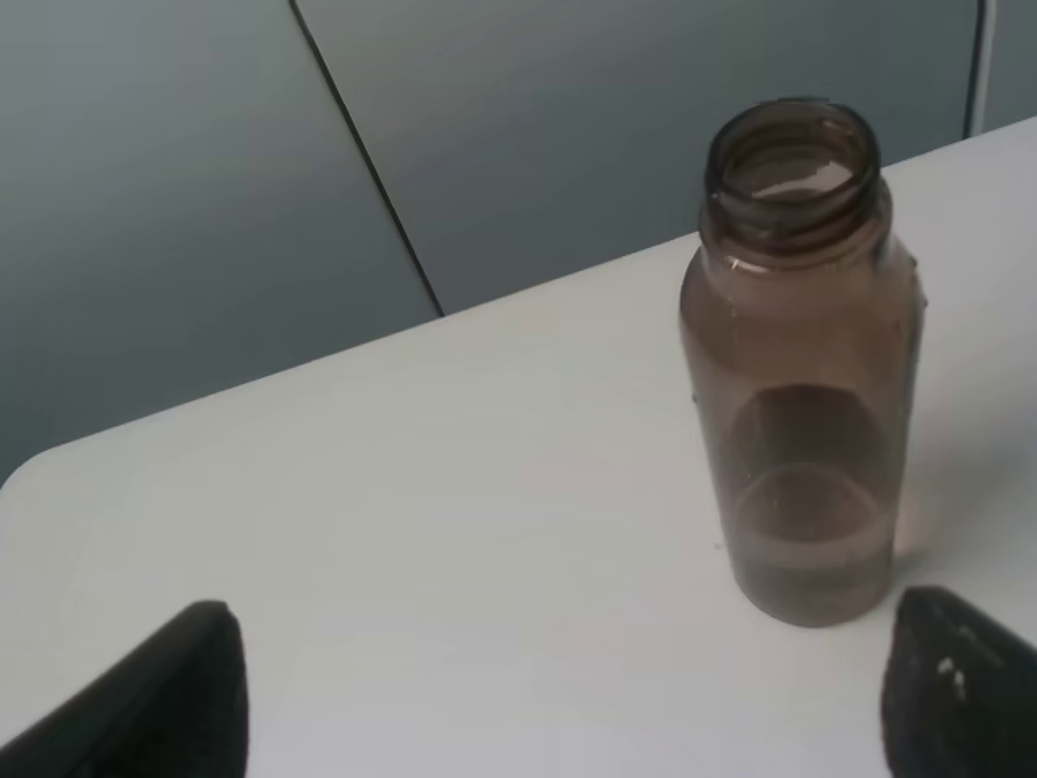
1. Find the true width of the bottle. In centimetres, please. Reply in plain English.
Best guess: 6.6 cm.
